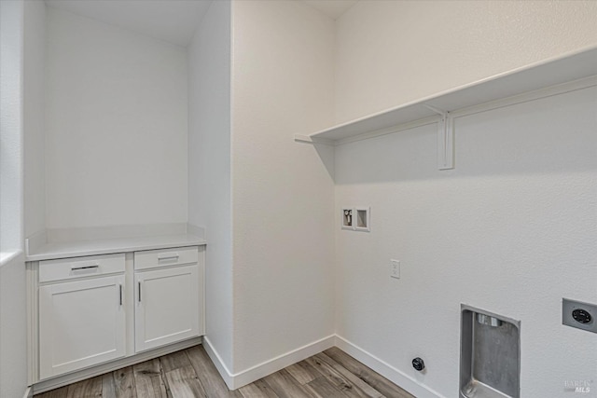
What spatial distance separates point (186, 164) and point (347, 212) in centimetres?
165

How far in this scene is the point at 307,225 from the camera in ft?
7.18

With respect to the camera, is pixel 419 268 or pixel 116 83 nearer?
pixel 419 268

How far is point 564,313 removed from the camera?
1.20 metres

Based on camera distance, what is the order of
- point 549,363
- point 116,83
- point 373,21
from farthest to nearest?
point 116,83 → point 373,21 → point 549,363

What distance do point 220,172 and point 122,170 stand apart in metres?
1.11

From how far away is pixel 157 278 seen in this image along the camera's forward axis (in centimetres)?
213

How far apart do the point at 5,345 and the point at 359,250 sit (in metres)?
2.05

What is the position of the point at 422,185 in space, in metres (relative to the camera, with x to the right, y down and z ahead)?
(0.75, -0.08, 1.72)

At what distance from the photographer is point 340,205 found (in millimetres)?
2305

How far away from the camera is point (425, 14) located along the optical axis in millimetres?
1712

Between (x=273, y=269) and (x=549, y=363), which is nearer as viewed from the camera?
(x=549, y=363)

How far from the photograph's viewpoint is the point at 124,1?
2.13m

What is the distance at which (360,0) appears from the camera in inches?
84.2

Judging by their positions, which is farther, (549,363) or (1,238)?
(1,238)

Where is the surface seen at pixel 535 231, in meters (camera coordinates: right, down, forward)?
(1.07, 0.15, 1.28)

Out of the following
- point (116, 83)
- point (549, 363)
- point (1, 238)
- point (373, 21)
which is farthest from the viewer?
point (116, 83)

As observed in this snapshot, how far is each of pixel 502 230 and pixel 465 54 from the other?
3.13ft

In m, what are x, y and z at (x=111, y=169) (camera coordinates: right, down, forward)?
(-1.62, -0.26, 2.45)

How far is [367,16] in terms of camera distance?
2080 mm

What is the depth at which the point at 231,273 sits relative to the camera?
185 centimetres

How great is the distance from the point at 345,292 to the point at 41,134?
2593 millimetres

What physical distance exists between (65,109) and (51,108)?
3.4 inches
